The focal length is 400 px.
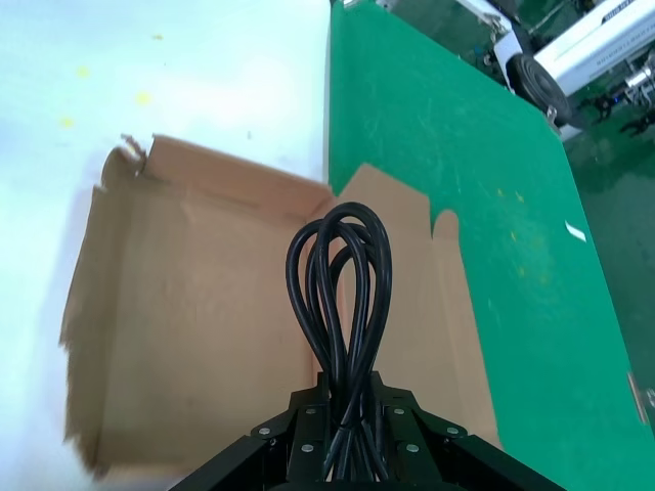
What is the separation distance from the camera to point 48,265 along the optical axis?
296 mm

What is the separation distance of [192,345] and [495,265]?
423 mm

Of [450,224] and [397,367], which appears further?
[450,224]

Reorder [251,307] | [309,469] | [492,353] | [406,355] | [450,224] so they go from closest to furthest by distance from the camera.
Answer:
1. [309,469]
2. [251,307]
3. [406,355]
4. [492,353]
5. [450,224]

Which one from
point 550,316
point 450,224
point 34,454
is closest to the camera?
point 34,454

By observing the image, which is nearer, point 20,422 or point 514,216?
point 20,422

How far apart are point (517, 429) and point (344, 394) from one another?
0.414 m

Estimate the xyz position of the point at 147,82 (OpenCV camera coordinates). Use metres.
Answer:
(-0.183, -0.167, 0.401)

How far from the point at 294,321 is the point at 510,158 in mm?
536

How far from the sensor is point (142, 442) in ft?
0.917

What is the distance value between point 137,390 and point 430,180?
0.437 m

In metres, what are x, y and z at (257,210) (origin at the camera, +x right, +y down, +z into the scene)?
(-0.073, -0.038, 0.406)

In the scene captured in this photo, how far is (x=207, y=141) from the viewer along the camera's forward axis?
1.350 feet

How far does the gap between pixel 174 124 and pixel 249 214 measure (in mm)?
118

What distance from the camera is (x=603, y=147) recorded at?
2.843 metres

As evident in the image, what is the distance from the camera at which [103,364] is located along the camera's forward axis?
0.278m

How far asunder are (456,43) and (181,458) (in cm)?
300.7

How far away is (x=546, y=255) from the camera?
0.645m

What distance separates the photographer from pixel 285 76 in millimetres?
510

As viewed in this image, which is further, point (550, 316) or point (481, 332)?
point (550, 316)

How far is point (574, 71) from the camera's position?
7.005 ft

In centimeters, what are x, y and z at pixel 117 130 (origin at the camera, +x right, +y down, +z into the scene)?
(-19.5, -10.7, 36.5)

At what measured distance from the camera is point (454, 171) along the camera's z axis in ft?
1.977
